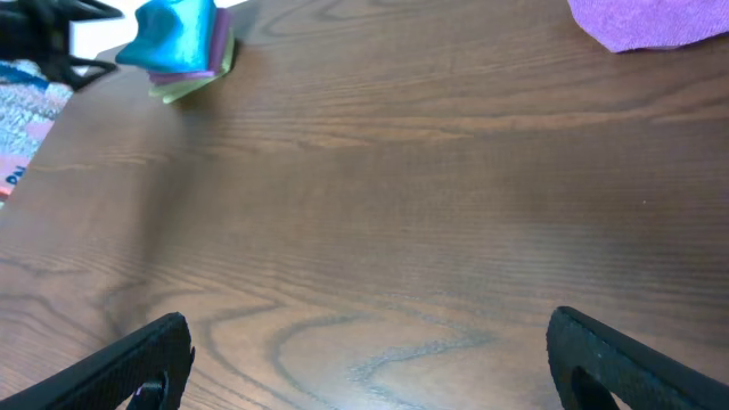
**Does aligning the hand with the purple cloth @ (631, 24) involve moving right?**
Yes.

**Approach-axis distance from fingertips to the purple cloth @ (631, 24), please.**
Roughly 26.6 cm.

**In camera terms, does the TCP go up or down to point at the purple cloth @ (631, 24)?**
Up.

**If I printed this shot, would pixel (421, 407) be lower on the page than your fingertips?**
Yes.

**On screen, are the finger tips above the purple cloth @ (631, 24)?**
No.

